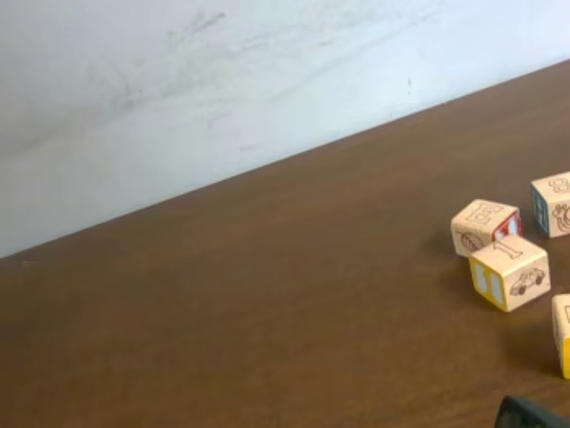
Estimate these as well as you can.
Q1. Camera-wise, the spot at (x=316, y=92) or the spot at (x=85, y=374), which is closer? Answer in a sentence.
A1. The spot at (x=316, y=92) and the spot at (x=85, y=374) differ in depth, and the closer of them is the spot at (x=85, y=374).

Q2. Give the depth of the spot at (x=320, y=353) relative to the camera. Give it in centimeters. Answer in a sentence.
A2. Judging by eye, the spot at (x=320, y=353) is 33.7 cm from the camera.

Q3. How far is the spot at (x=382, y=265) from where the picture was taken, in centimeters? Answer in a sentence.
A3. Measured from the camera, the spot at (x=382, y=265) is 39.6 cm away.

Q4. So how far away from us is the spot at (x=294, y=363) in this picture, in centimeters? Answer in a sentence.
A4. Along the camera's viewing axis, the spot at (x=294, y=363) is 33.7 cm out.

